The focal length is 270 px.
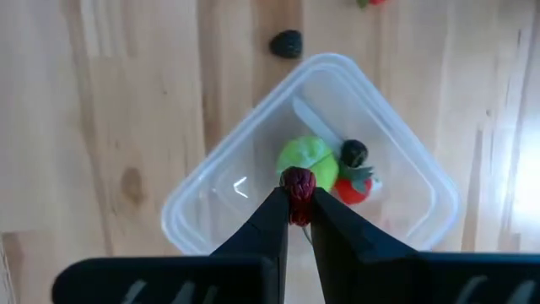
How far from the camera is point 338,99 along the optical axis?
0.25 meters

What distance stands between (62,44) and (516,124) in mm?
432

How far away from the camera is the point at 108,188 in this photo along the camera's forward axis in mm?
243

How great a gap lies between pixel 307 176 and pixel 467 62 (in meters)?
0.26

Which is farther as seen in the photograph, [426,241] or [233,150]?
[426,241]

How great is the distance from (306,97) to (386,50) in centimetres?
8.6

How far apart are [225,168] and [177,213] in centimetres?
6.1

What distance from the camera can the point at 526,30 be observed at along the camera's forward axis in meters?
0.27

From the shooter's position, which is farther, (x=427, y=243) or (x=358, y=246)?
(x=427, y=243)

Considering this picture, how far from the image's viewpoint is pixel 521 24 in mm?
264

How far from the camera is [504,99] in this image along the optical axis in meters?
0.28

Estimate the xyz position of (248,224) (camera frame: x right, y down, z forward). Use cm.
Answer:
(-0.6, 1.9, 7.3)

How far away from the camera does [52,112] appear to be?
0.741ft

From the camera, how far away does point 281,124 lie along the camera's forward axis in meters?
0.25

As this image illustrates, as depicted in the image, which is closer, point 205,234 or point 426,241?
point 205,234

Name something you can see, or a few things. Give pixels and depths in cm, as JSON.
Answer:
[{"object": "red strawberry", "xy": [354, 189], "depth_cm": 24.4}, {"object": "small dark red berry", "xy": [297, 182], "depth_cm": 10.3}]

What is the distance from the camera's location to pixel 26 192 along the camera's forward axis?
234 mm

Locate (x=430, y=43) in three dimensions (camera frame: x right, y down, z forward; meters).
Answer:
(0.149, -0.103, 0.255)
